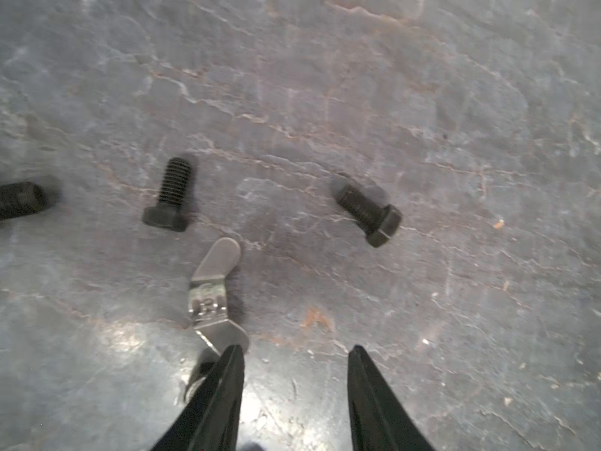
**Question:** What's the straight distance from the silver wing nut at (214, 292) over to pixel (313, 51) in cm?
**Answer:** 13.6 cm

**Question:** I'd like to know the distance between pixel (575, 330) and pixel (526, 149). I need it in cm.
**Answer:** 13.0 cm

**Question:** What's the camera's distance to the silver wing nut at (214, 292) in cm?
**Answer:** 11.9 cm

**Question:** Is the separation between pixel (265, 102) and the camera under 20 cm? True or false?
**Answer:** true

